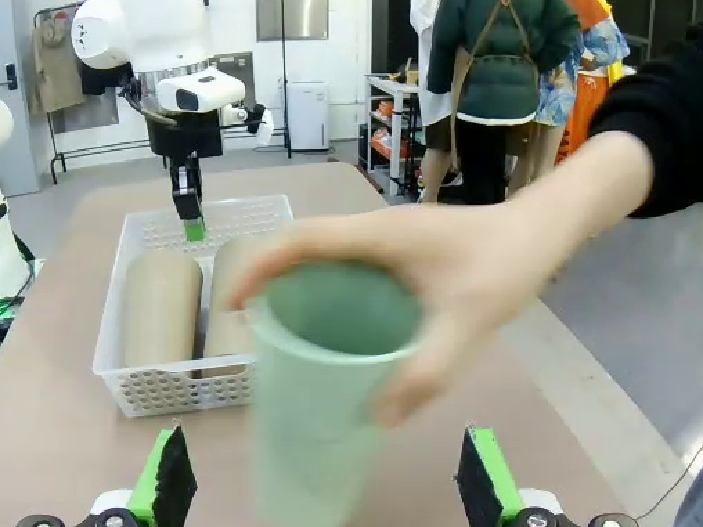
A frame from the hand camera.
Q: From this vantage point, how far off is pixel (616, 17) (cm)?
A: 412.0 cm
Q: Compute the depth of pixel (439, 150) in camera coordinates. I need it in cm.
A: 239.8 cm
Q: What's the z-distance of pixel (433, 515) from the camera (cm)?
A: 35.0 cm
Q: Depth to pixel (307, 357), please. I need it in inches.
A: 7.7 in
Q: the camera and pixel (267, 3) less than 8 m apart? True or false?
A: true
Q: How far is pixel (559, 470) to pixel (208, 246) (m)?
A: 0.496 m
